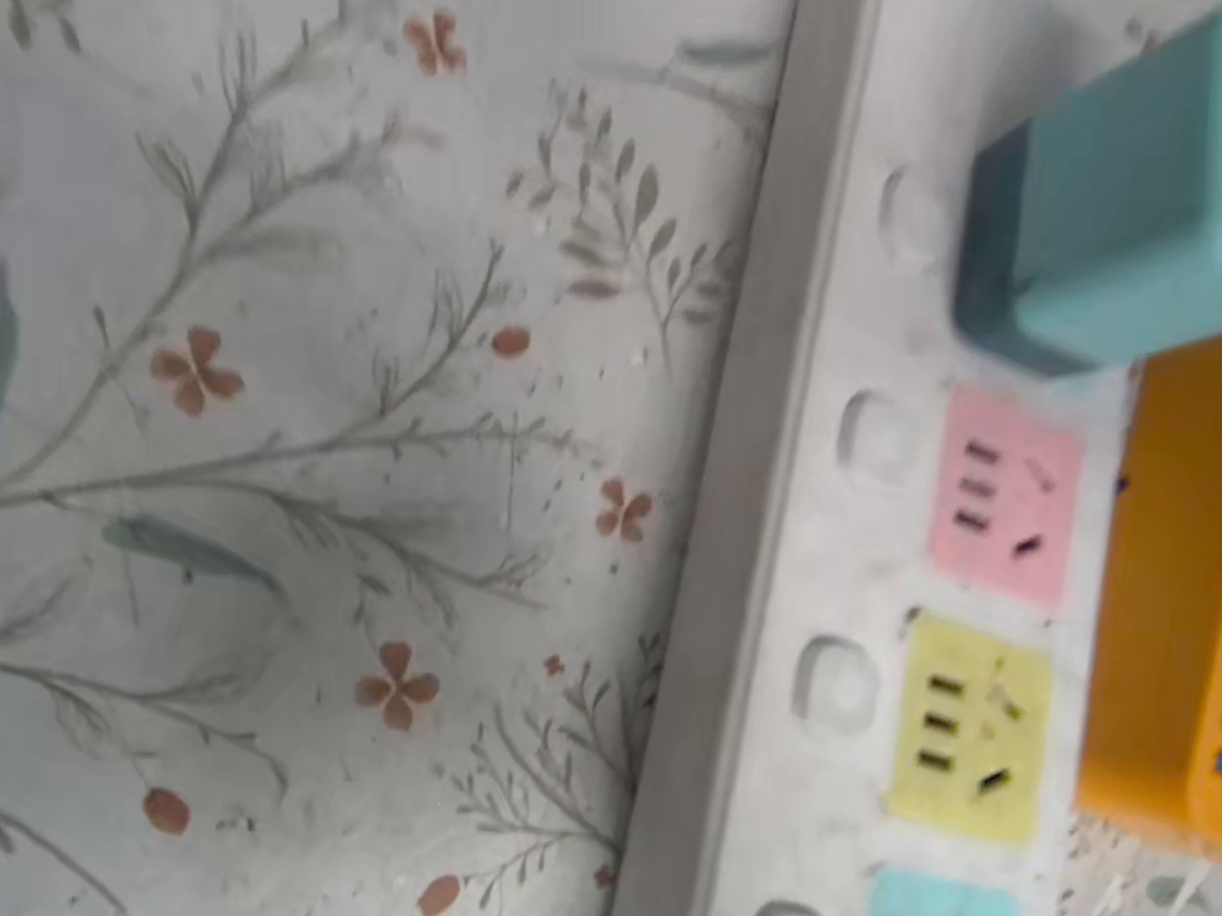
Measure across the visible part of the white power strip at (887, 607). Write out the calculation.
True span ~ 8.1 cm
Opposite edges: (687, 566), (1091, 649)
Apparent span = sqrt((1091 - 687)**2 + (649 - 566)**2) = 412 px
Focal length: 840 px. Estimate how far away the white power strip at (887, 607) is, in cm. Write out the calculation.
Depth = focal length * true span / apparent span = 840 * 8.1 / 412 = 16.5 cm
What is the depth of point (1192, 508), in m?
0.19
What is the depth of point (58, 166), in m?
0.14
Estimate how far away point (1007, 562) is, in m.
0.16
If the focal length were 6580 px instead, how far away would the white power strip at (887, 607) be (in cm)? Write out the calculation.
Depth = focal length * true span / apparent span = 6580 * 8.1 / 412 = 129.4 cm
